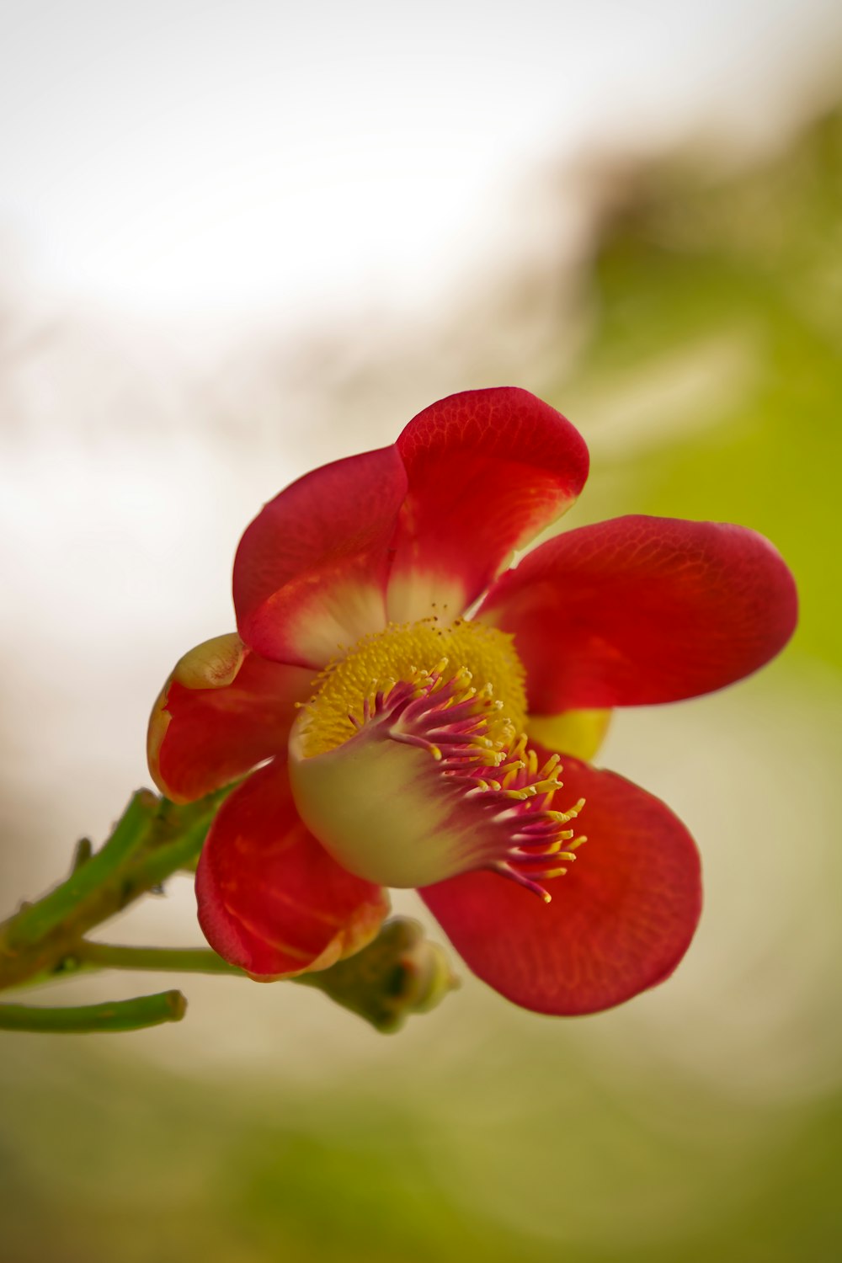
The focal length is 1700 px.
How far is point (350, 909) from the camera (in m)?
0.240
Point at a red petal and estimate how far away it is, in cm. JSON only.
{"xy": [644, 610], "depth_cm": 25.3}
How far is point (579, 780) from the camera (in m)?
0.253
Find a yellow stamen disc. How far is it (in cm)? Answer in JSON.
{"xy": [418, 661], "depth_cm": 24.2}
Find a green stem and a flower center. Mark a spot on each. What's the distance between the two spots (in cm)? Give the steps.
Green stem: at (154, 959), depth ≈ 23.3 cm
Flower center: at (428, 760), depth ≈ 21.6 cm
Offset in the image plane ≈ 4.7 cm
Depth offset = 23.3 - 21.6 = 1.7 cm
Straight-line distance = √(offset in the image plane² + depth offset²) = √(4.7² + 1.7²) = 5.0 cm
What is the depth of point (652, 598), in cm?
25.1
